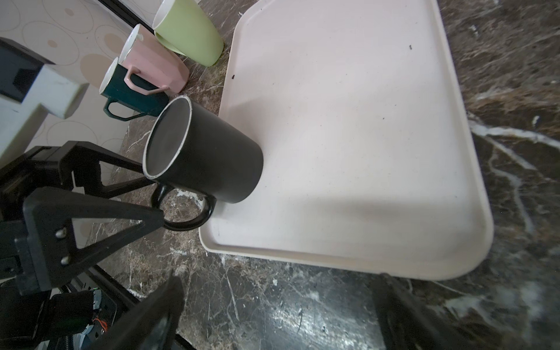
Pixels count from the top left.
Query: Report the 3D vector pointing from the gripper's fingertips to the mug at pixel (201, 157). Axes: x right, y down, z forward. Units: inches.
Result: (-2.7, -2.5, 3.2)
